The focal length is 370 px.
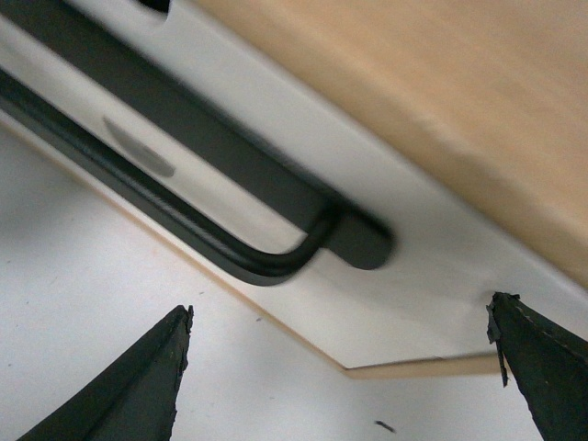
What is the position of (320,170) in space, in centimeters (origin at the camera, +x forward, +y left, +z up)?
(10.4, -0.7, 1.6)

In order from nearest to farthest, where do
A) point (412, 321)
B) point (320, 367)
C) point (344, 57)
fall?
1. point (344, 57)
2. point (412, 321)
3. point (320, 367)

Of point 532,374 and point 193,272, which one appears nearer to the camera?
point 532,374

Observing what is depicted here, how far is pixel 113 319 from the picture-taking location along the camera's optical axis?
24.1 cm

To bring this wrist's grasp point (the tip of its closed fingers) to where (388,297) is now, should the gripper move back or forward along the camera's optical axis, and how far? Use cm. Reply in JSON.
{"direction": "forward", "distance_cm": 3.9}

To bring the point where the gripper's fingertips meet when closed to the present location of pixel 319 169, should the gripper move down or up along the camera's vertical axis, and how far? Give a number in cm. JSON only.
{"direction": "up", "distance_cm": 3.8}

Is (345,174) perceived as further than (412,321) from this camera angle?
No

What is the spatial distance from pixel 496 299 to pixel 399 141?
52mm

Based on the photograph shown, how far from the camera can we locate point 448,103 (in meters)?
0.089

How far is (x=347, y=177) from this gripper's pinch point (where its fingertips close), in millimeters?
36

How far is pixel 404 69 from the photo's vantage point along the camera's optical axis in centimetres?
9.0

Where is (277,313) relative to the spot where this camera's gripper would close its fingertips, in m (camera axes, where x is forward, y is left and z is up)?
(0.144, 0.019, -0.037)

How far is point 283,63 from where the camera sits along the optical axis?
88 millimetres

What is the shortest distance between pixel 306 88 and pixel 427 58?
3.3 cm

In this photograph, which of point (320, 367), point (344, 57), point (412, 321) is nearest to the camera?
point (344, 57)

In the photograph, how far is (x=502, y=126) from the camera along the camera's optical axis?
0.091 m

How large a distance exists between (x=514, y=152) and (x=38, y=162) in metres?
0.308

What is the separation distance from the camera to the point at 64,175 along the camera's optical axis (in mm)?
273

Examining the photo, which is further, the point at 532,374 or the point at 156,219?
the point at 156,219

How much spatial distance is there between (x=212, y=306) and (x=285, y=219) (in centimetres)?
16.3

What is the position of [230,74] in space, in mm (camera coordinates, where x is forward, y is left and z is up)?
(98, 17, 40)

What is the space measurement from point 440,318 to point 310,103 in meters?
0.088

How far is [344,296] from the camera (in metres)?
0.162

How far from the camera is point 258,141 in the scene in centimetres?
11.0

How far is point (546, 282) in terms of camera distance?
93 millimetres

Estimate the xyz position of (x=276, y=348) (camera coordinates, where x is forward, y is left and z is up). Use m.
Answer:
(0.263, 0.013, -0.089)
